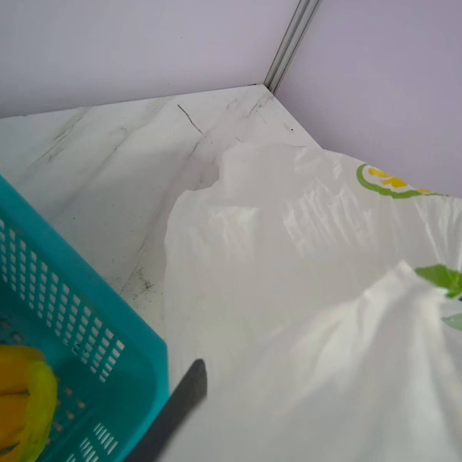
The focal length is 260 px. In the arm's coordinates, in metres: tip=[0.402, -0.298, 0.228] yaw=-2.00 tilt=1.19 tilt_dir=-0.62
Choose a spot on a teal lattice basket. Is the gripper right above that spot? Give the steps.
Teal lattice basket: pixel (59, 312)
Going straight down, the gripper lands at: (168, 424)
Error right in the picture: about -0.104 m
Error up in the picture: about 0.060 m
Picture right, in the arm's axes = (cos(yaw), sin(yaw)) = (cos(-2.00), sin(-2.00)) = (-0.416, -0.909)
Picture up, in the arm's axes = (-sin(yaw), cos(yaw)) = (0.909, -0.416)
Move = error right * picture right + error up * picture up = -0.104 * (-0.416, -0.909) + 0.060 * (0.909, -0.416) = (0.098, 0.070) m
Goal = tip + move = (0.402, -0.298) + (0.098, 0.070) = (0.500, -0.228) m
Length of the move = sqrt(0.098^2 + 0.070^2) = 0.120 m
Lined up (within 0.02 m)? 0.120 >= 0.02, so no
